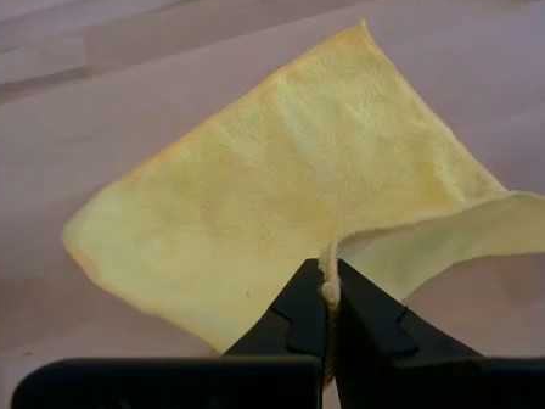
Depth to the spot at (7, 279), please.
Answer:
28.7 centimetres
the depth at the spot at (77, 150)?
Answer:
31.2 centimetres
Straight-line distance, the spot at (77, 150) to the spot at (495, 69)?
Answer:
35.1 centimetres
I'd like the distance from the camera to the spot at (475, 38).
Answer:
33.8 centimetres
